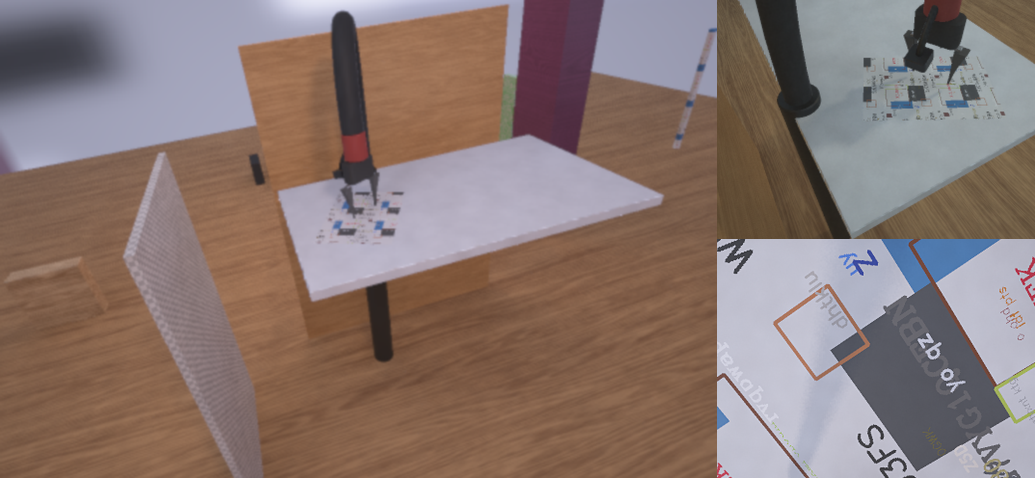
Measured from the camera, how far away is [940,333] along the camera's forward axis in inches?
4.01

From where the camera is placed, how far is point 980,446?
10.7 cm

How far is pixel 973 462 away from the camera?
0.11m

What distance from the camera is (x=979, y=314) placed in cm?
10.0

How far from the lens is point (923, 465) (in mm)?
110

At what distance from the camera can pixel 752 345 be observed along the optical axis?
108 millimetres
